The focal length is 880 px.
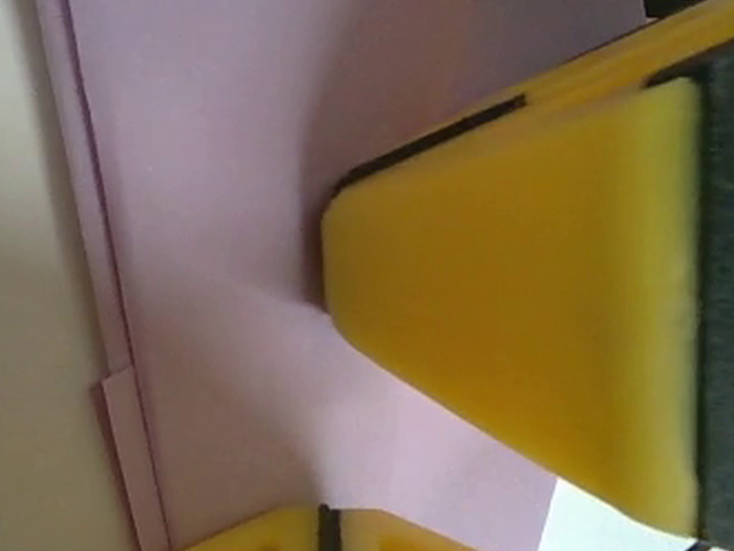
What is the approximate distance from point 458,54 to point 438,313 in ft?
0.142

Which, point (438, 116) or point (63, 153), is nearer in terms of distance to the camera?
point (63, 153)

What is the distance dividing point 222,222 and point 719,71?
0.154 ft

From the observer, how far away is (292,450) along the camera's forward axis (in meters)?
0.095

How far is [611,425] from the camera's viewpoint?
6.8cm

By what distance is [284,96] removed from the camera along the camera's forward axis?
0.089 metres

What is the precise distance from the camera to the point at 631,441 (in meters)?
0.067

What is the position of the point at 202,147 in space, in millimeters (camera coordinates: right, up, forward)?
(-16, 12, 83)

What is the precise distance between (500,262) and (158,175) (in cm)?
3.2

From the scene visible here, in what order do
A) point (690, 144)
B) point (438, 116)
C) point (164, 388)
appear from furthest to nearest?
point (438, 116) > point (164, 388) > point (690, 144)

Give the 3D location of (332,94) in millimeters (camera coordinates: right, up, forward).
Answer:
(-4, 20, 94)

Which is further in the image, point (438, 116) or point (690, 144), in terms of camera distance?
point (438, 116)

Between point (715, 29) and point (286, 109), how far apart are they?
1.61 inches

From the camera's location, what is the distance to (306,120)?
0.092 metres

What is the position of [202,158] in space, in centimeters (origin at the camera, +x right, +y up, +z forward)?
(-1.6, 1.1, 8.3)

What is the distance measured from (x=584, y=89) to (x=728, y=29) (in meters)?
0.012

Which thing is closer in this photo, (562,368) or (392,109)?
(562,368)

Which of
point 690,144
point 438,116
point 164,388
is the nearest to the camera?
point 690,144

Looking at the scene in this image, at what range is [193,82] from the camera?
0.267 ft

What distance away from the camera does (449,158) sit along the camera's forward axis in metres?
0.076

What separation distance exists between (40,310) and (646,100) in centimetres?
5.1

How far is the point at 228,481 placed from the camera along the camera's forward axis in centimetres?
8.9

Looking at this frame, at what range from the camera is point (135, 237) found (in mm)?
79
